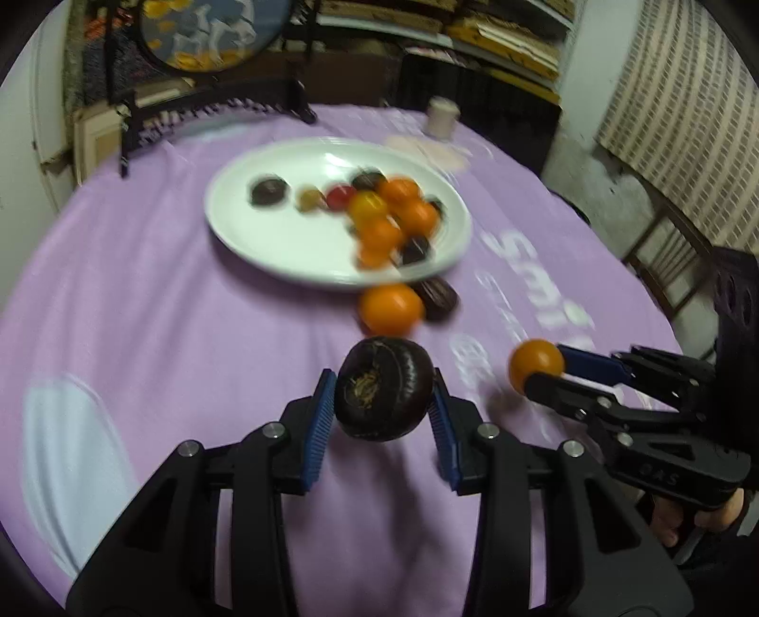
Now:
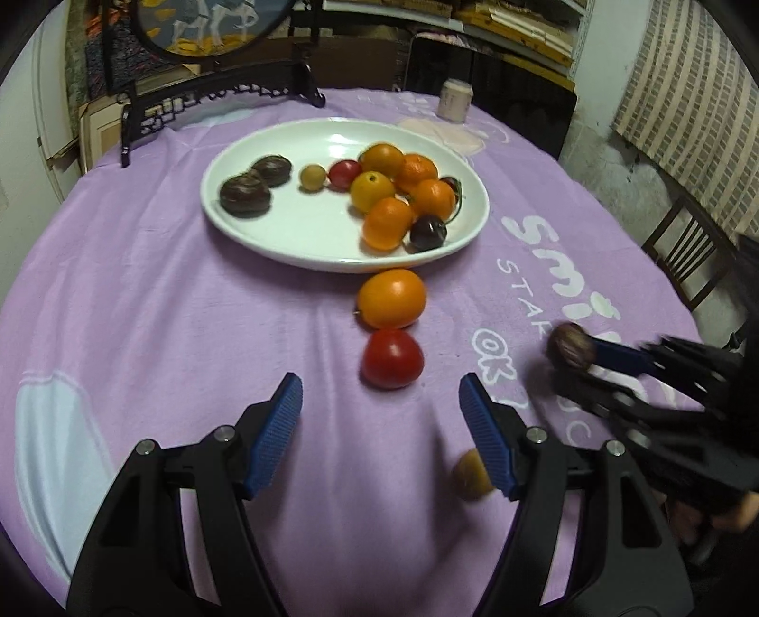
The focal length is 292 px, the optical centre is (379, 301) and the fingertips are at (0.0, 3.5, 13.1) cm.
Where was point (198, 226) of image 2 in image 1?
[202, 241]
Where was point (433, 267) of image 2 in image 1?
[418, 281]
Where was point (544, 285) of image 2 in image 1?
[521, 297]
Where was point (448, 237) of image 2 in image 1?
[432, 253]
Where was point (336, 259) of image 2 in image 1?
[332, 275]
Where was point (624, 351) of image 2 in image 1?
[595, 359]
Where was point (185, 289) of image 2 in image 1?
[193, 301]
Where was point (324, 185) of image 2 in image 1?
[318, 204]
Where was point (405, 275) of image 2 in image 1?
[401, 289]
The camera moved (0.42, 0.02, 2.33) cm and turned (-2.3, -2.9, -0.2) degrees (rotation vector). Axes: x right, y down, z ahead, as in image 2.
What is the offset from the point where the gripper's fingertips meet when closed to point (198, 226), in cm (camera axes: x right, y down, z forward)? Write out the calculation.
Same point in image 1: (202, 241)
Lens distortion: too large to triangulate
Estimated depth ≈ 19.7 cm
Right of the camera ≈ -14.6 cm
Down from the camera ≈ -6.0 cm
Offset = (right, down, depth) − fingertips = (-14.6, -6.0, 19.7) − (0.0, 3.5, 13.1) = (-14.6, -9.5, 6.6) cm
Would the fingertips close on that exact spot? no
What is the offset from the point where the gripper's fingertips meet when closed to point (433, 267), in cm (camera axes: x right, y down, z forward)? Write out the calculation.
Same point in image 1: (418, 281)
Lens distortion: small
Without the rotation = (418, 281) rotated by (2.3, 2.9, 0.2) degrees = (433, 269)
Shift in y = 269 − 267 = 2 px, too small to triangulate
Estimated depth ≈ 22.0 cm
Right of the camera = (x − centre x) × depth ÷ focal length = (433 − 379) × 22.0 ÷ 292 = 4.1 cm
Down from the camera = (y − centre y) × depth ÷ focal length = (267 − 301) × 22.0 ÷ 292 = -2.6 cm
Offset = (right, down, depth) − fingertips = (4.1, -2.6, 22.0) − (0.0, 3.5, 13.1) = (4.1, -6.1, 8.9) cm
Would the fingertips close on that exact spot? no
